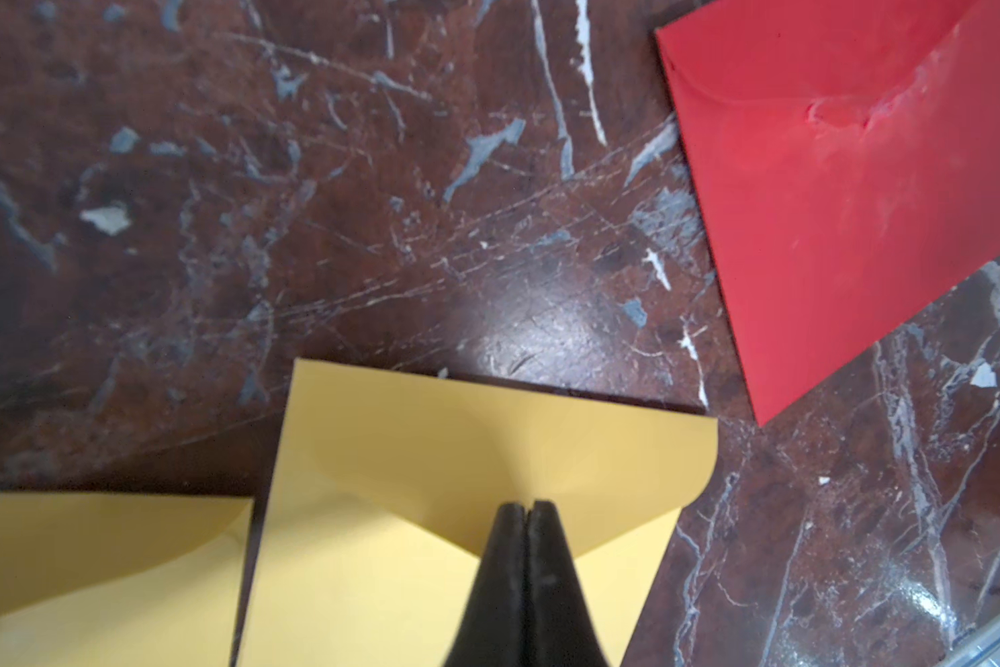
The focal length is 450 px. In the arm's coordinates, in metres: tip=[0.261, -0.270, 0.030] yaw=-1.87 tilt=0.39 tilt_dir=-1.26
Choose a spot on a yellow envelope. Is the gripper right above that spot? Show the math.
Yellow envelope: pixel (406, 455)
Spot straight below the gripper: (509, 481)
Gap right in the image ≈ -0.023 m
Gap up in the image ≈ 0.011 m
Image right, in the arm's axes = (cos(yaw), sin(yaw)) = (cos(-1.87), sin(-1.87)) = (-0.295, -0.956)
Image up, in the arm's axes = (-sin(yaw), cos(yaw)) = (0.956, -0.295)
Move = gap right · image right + gap up · image up = -0.023 · (-0.295, -0.956) + 0.011 · (0.956, -0.295) = (0.017, 0.019) m
Goal = tip + move = (0.261, -0.270) + (0.017, 0.019) = (0.278, -0.251) m
Distance to move = √(0.017² + 0.019²) = 0.025 m
Lined up (within 0.02 m)? 0.025 ≥ 0.02, so no
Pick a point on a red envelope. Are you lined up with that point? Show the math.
Red envelope: pixel (845, 72)
Spot straight below the gripper: (509, 481)
Gap right in the image ≈ 0.084 m
Gap up in the image ≈ 0.089 m
Image right, in the arm's axes = (cos(yaw), sin(yaw)) = (cos(-1.87), sin(-1.87)) = (-0.295, -0.956)
Image up, in the arm's axes = (-sin(yaw), cos(yaw)) = (0.956, -0.295)
Move = gap right · image right + gap up · image up = 0.084 · (-0.295, -0.956) + 0.089 · (0.956, -0.295) = (0.060, -0.107) m
Goal = tip + move = (0.261, -0.270) + (0.060, -0.107) = (0.321, -0.377) m
Distance to move = √(0.060² + (-0.107)²) = 0.123 m
Lined up (within 0.02 m)? 0.123 ≥ 0.02, so no
